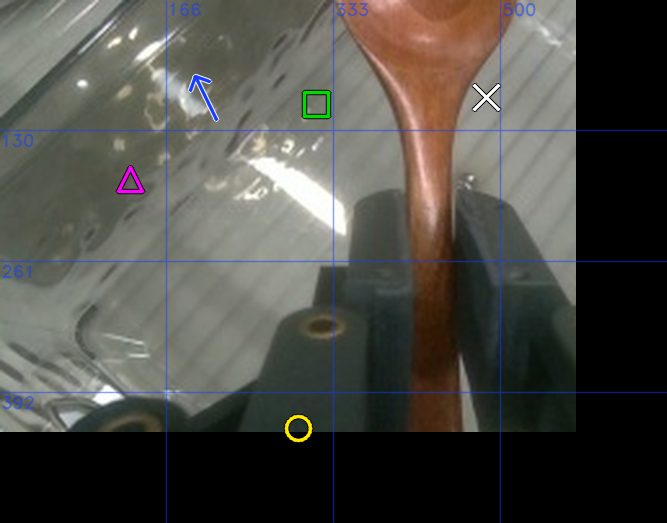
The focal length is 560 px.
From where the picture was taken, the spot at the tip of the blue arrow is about 18 centimetres away.
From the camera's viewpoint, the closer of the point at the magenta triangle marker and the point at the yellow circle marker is the point at the yellow circle marker.
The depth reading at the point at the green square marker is 22 centimetres.
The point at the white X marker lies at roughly 21 centimetres from the camera.
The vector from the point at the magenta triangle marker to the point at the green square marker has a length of 7 centimetres.
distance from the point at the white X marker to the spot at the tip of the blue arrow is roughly 11 centimetres
